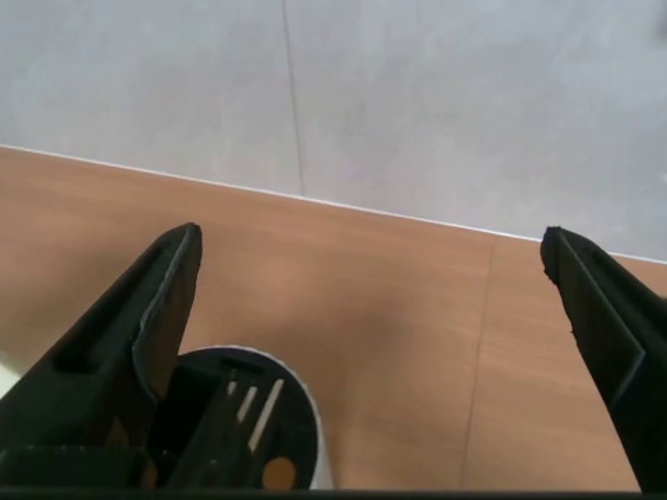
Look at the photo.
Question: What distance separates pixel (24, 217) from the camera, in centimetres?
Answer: 78.5 centimetres.

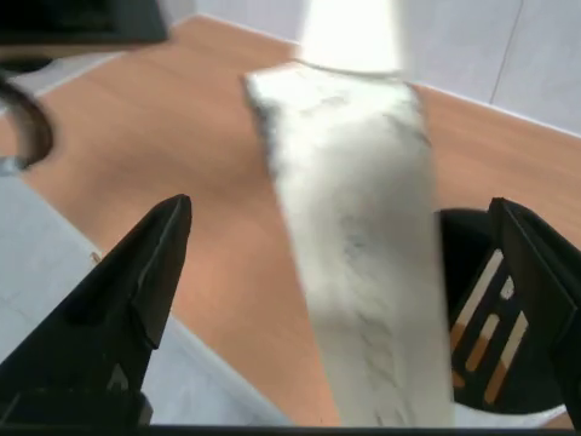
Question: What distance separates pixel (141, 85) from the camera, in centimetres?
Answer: 89.7 centimetres.

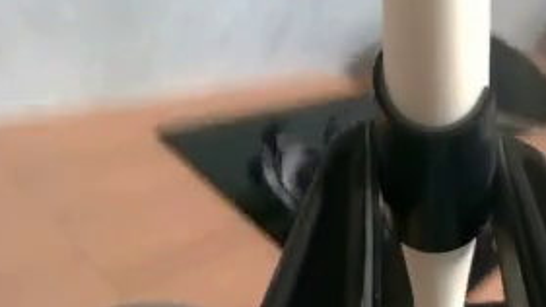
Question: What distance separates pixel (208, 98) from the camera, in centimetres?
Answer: 86.2 centimetres.

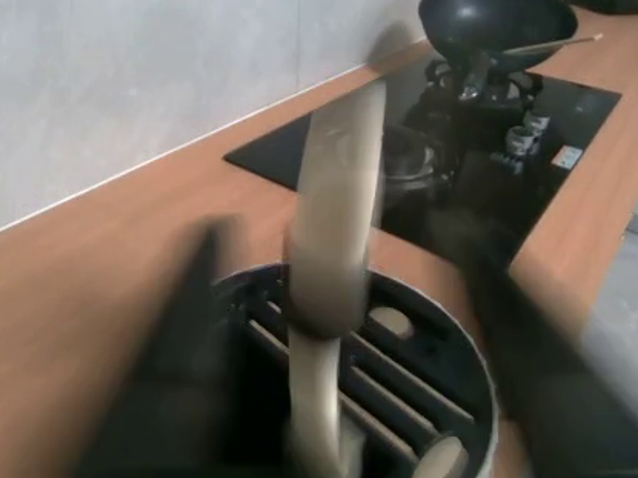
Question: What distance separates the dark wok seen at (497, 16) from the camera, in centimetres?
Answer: 84.1 centimetres.

